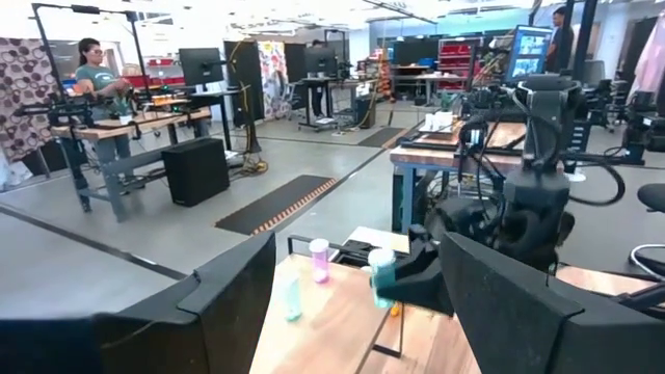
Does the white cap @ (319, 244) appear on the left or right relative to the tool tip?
Left.
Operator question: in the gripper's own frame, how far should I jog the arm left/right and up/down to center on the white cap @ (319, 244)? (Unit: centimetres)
3 centimetres to the left; 18 centimetres down.
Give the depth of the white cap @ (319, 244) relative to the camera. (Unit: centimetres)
48 centimetres.
